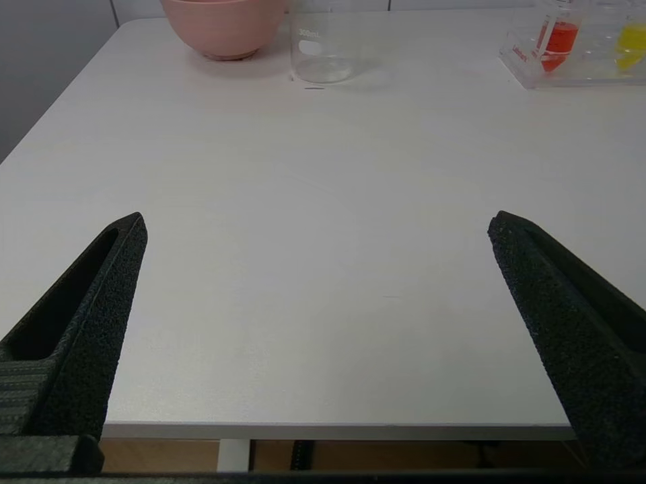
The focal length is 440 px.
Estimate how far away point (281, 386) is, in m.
0.222
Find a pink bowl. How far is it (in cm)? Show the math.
Pixel: (227, 27)
Edge pixels: (174, 30), (276, 30)
Span in pixels = 276 - 174 = 102 px
Actual span ~ 11.3 cm
Depth = focal length * actual span / span in pixels = 440 * 11.3 / 102 = 48.7 cm
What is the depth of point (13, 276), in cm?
28.2
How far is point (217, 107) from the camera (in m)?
0.424
